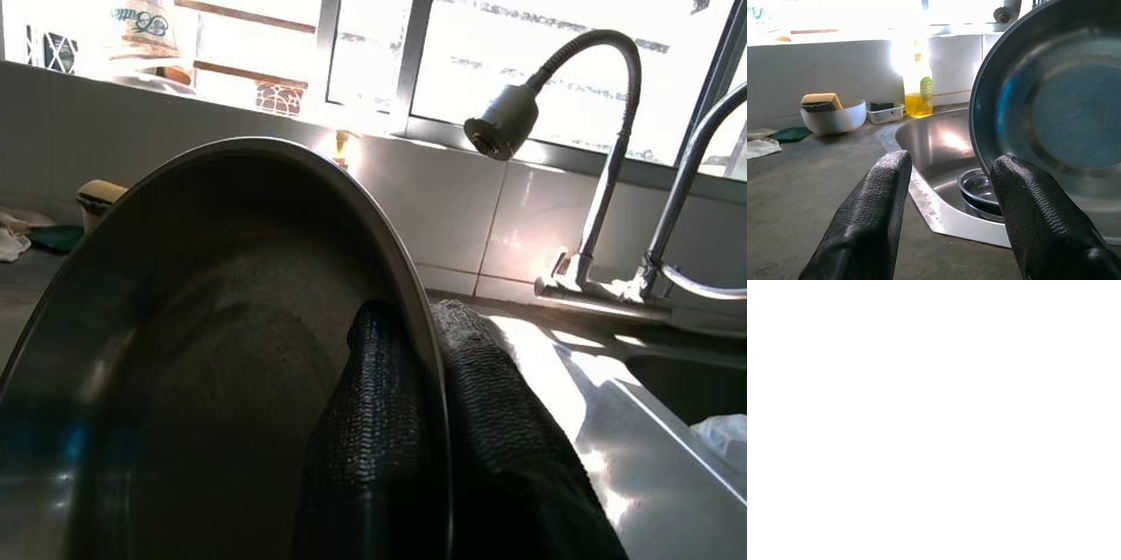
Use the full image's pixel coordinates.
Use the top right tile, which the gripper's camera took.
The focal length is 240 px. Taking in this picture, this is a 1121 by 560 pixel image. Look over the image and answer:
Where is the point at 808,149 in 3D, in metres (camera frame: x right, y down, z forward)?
(-0.235, 0.018, 0.439)

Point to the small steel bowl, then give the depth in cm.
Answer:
[981,189], 51.0 cm

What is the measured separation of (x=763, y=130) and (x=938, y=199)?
0.477 metres

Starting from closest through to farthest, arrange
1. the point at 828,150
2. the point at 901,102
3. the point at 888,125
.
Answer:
1. the point at 828,150
2. the point at 888,125
3. the point at 901,102

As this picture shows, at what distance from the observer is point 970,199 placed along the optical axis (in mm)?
437

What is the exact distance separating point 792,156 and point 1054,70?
0.417 metres

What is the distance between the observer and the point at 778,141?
0.489m

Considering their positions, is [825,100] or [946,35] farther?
[946,35]

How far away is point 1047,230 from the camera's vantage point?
0.060 meters

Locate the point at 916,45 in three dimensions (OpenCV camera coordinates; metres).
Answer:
(-0.046, -0.226, 0.566)

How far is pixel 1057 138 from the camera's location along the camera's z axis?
0.217 metres

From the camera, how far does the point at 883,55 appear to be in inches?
23.33

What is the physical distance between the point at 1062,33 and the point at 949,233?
7.82 inches

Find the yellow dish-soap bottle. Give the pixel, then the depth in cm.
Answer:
(917,87), 57.8 cm

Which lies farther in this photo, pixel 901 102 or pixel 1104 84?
pixel 901 102

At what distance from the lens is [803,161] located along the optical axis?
1.273 ft

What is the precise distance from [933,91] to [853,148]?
322 millimetres

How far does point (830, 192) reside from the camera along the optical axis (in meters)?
0.289

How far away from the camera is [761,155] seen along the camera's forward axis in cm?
42.4
